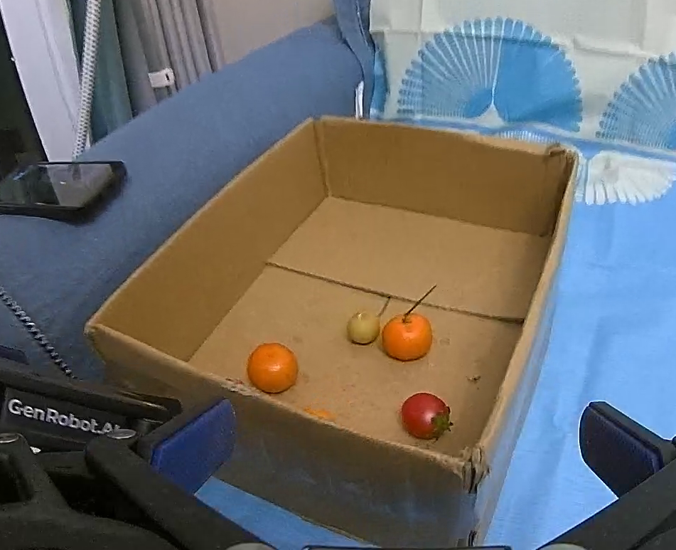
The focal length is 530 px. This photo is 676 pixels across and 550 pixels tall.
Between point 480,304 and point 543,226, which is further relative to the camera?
point 543,226

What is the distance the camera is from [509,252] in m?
0.497

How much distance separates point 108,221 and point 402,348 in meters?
0.267

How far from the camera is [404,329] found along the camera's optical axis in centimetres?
40.3

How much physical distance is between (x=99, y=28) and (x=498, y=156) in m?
0.753

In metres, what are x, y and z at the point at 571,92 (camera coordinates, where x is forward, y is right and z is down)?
(0.642, 0.310, -0.249)

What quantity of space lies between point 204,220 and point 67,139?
892mm

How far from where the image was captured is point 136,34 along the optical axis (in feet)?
2.776

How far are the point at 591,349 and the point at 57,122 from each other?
1.165 metres

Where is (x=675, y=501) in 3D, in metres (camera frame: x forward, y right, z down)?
(0.061, 0.048, 0.034)

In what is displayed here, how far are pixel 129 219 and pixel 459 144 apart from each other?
0.314 m

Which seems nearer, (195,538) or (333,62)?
(195,538)

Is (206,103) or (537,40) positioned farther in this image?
(537,40)

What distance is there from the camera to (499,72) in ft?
2.225

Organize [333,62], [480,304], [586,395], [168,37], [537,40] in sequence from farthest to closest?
[168,37] → [333,62] → [537,40] → [480,304] → [586,395]

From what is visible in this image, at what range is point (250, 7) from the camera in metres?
1.036

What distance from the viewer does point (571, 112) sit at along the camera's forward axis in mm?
653

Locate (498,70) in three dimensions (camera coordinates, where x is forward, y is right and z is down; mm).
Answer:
(677, 217, -286)

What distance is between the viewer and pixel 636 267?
48.6 centimetres

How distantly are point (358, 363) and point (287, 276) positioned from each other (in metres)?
0.134

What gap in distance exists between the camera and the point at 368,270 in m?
0.508

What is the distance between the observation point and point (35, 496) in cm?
6.7

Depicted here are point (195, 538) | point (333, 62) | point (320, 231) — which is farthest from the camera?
point (333, 62)
